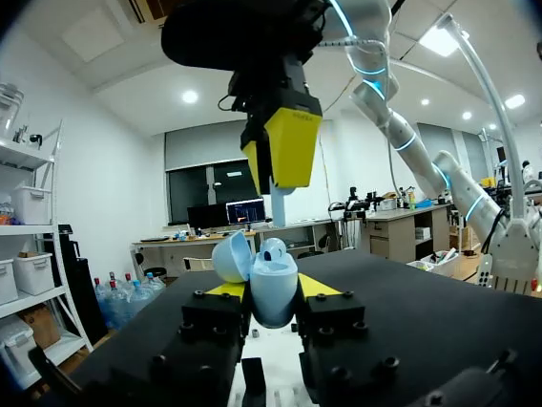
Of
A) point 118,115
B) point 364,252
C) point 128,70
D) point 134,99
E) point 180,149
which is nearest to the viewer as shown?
point 364,252

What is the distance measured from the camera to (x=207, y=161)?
10.183 feet

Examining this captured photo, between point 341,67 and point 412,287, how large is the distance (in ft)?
8.104

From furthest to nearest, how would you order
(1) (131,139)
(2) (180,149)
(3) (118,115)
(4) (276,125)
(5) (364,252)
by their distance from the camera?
(2) (180,149) → (1) (131,139) → (3) (118,115) → (5) (364,252) → (4) (276,125)

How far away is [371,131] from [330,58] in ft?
5.930

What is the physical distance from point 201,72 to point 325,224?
256.0 centimetres

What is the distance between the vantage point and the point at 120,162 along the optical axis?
2.123 metres

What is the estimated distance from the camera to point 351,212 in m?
2.293

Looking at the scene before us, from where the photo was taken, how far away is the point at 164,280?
251.7cm

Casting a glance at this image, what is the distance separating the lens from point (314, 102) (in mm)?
97

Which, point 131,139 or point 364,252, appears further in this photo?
point 131,139

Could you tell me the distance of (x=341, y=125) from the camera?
10.268 feet

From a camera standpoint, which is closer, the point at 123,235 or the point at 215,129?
the point at 123,235

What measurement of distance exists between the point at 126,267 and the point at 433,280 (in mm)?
2810

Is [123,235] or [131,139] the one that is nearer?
[123,235]

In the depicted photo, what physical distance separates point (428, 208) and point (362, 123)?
6.699 ft

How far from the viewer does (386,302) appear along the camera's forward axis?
29.2 cm

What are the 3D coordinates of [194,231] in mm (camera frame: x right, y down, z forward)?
(-930, 343, 2297)

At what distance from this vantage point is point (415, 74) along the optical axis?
178.6cm

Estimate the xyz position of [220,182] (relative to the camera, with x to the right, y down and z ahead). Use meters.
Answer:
(-0.810, -0.346, 3.171)

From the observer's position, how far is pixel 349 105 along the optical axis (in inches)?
111.70

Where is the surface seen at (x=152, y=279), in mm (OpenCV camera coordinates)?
(-1132, 728, 1577)

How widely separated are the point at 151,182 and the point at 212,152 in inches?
46.68
